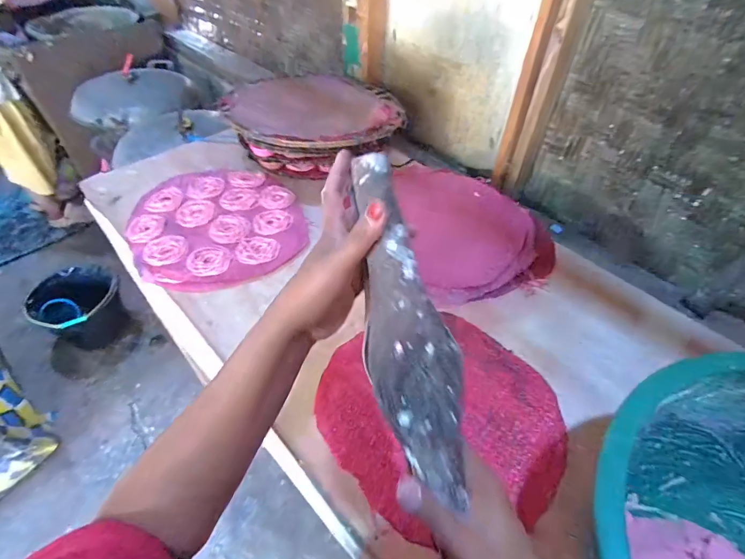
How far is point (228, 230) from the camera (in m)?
0.783
